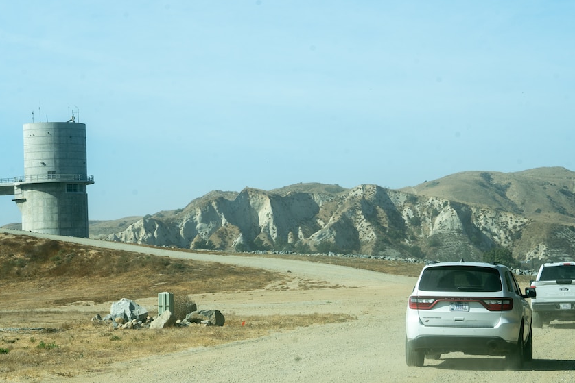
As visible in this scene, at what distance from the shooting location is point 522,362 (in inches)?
536

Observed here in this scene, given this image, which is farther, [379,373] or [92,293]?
[92,293]

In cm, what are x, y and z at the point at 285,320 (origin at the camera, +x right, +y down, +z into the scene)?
(-9, 476, 2754)

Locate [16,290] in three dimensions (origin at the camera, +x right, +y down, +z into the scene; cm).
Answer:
(-2283, 834, 6267)

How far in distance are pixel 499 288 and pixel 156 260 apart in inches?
2260

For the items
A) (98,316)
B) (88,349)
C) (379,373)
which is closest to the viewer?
(379,373)

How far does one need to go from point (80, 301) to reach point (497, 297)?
40.8m

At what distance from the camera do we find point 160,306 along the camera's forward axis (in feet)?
84.4

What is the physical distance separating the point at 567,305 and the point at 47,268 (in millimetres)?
55309

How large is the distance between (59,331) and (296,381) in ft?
47.5

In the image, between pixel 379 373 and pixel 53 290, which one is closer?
pixel 379 373

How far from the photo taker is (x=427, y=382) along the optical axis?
1193 centimetres

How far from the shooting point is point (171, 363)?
50.6 feet

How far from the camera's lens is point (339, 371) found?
13.4 m

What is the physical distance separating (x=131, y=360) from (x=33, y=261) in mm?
58039

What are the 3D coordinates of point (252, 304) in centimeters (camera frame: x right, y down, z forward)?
(-198, 636, 4185)

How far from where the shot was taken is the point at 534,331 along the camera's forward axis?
71.7 feet

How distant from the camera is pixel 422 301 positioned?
1341 cm

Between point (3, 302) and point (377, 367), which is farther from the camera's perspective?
point (3, 302)

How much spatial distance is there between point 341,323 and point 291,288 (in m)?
29.1

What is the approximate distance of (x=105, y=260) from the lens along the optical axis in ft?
227

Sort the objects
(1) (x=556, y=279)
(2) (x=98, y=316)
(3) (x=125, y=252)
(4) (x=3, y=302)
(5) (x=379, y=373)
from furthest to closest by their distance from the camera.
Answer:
1. (3) (x=125, y=252)
2. (4) (x=3, y=302)
3. (2) (x=98, y=316)
4. (1) (x=556, y=279)
5. (5) (x=379, y=373)

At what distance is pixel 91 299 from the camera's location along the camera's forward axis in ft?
164
